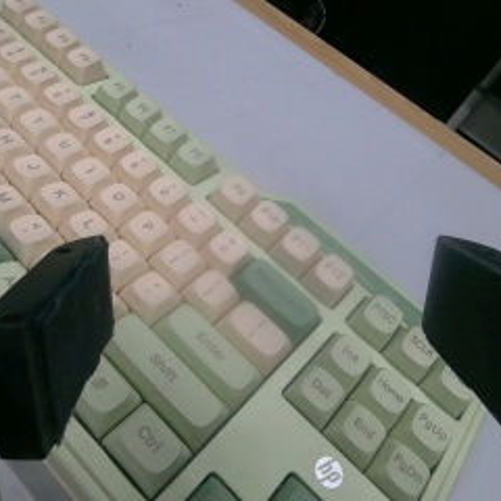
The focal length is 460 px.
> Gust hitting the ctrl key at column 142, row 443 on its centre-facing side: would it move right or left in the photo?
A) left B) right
A)
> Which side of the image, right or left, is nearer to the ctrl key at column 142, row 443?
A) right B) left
B)
